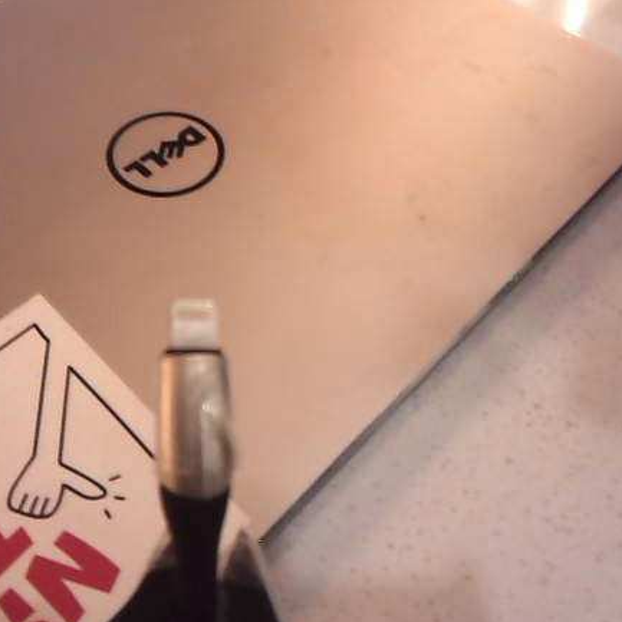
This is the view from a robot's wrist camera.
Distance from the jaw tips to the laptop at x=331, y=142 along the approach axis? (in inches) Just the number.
6.4
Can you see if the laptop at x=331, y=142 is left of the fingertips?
No
